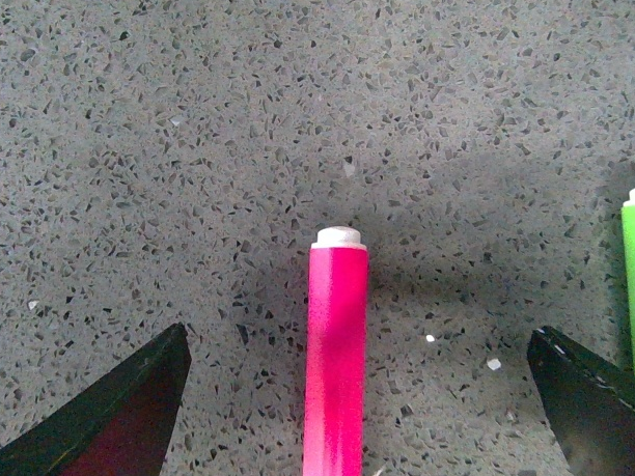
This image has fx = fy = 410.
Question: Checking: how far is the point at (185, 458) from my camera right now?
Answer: It's roughly 11.0 cm from the lens.

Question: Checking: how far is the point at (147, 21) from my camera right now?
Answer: It's roughly 12.6 cm from the lens.

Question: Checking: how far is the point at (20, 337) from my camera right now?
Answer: It's roughly 11.6 cm from the lens.

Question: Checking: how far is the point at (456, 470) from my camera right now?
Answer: It's roughly 10.8 cm from the lens.

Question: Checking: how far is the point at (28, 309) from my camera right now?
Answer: It's roughly 11.7 cm from the lens.

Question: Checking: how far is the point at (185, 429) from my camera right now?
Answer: It's roughly 11.1 cm from the lens.

